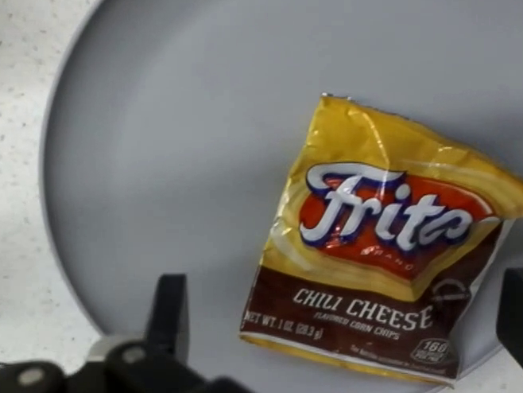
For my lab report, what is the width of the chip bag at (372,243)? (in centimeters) about 11.1 cm
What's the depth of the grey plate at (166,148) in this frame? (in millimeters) about 280 mm
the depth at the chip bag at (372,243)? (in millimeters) about 280 mm
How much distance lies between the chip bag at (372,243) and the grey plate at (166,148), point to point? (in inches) about 4.3 in
